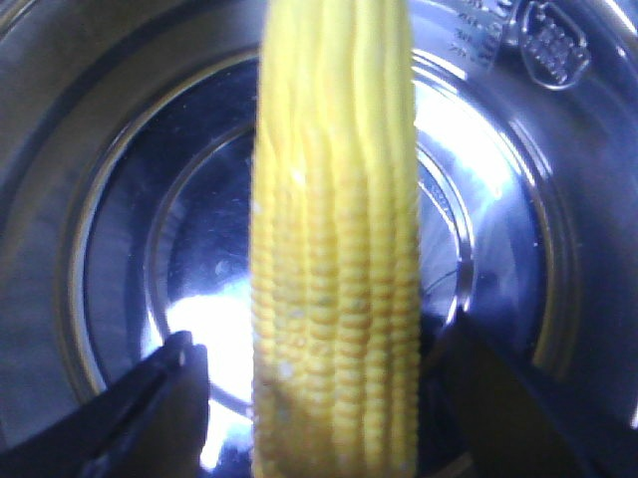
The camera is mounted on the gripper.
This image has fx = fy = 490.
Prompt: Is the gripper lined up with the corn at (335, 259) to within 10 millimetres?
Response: No.

